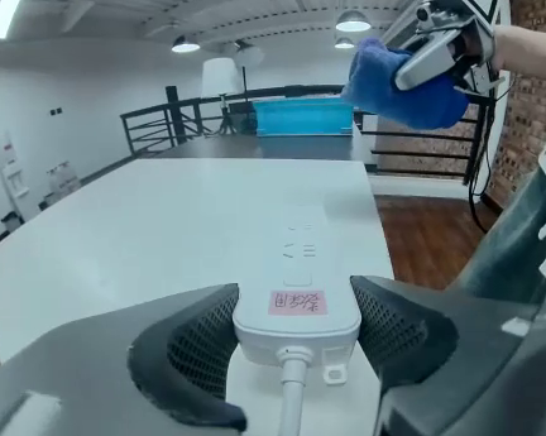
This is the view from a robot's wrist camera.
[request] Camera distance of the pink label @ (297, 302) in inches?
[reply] Roughly 3.4 in
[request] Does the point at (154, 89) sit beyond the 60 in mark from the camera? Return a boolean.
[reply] True
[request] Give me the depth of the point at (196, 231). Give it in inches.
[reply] Roughly 10.6 in
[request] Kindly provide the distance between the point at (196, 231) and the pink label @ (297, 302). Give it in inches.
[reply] Roughly 8.7 in
